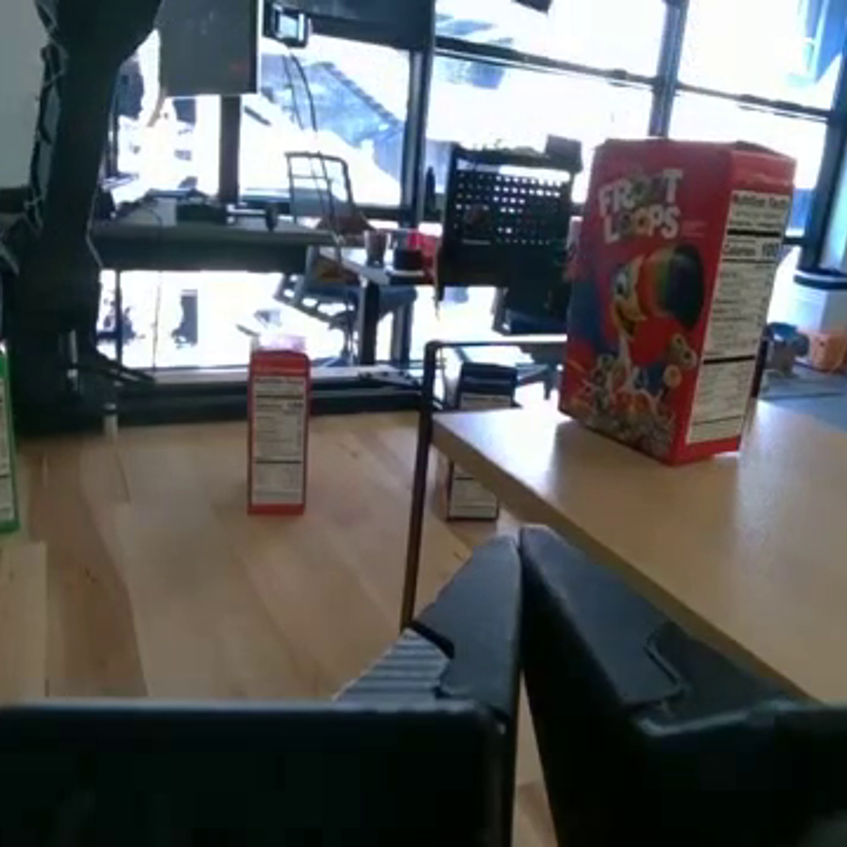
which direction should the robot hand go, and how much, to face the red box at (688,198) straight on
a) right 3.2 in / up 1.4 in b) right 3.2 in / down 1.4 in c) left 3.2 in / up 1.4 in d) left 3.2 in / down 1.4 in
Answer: a) right 3.2 in / up 1.4 in
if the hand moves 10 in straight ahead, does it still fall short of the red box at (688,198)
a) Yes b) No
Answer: b) No
